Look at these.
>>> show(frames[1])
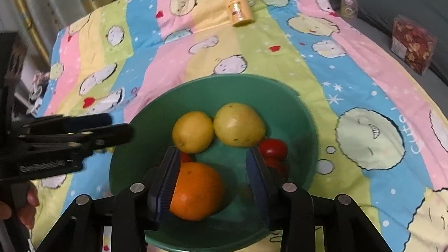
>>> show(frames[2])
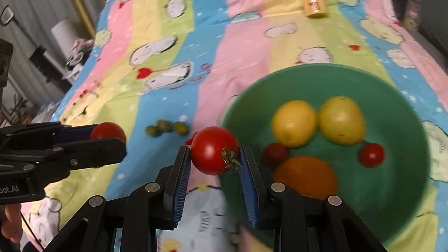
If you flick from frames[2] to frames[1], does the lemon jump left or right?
left
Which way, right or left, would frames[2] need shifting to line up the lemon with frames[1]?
left
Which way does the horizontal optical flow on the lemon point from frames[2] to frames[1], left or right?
left
